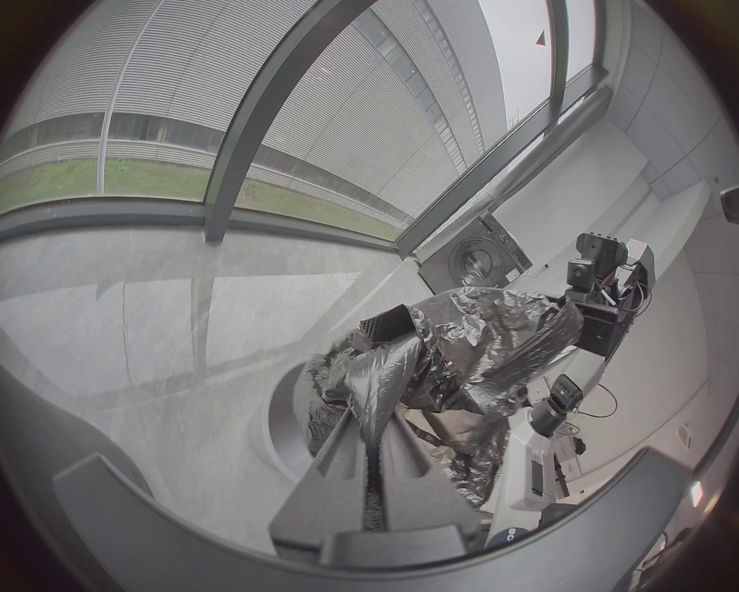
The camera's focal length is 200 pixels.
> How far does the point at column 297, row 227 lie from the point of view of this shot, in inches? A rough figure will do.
Approximately 34 inches.
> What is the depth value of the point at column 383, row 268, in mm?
About 1344 millimetres.
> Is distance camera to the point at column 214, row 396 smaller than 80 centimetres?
Yes.
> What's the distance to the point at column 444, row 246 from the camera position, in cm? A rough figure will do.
It's roughly 162 centimetres from the lens.
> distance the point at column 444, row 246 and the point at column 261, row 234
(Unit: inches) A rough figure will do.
Best guess: 55 inches.
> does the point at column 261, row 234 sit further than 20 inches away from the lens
Yes.
